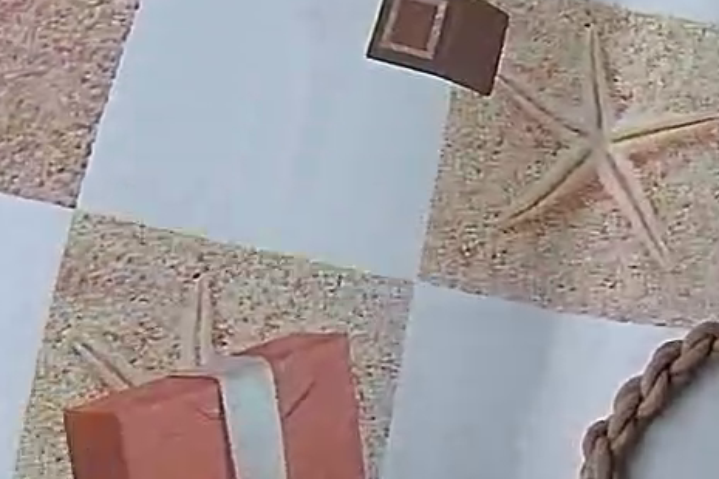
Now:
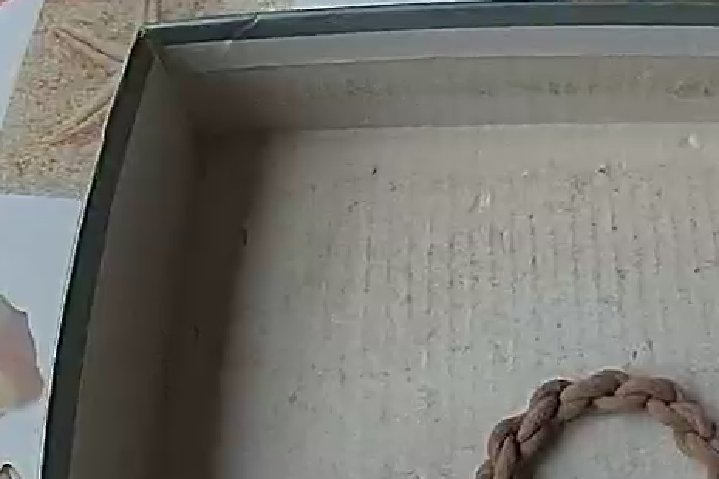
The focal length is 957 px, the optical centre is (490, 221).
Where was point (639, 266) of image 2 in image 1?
out of view
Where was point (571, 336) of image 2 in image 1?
out of view
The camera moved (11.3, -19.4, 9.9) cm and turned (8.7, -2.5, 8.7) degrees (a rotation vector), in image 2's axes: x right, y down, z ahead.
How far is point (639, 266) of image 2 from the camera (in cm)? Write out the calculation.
Same point in image 1: out of view, so can't triangulate
Estimated depth ≈ 17.8 cm
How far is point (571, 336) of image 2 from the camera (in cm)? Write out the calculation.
Same point in image 1: out of view, so can't triangulate
Estimated depth ≈ 17.2 cm
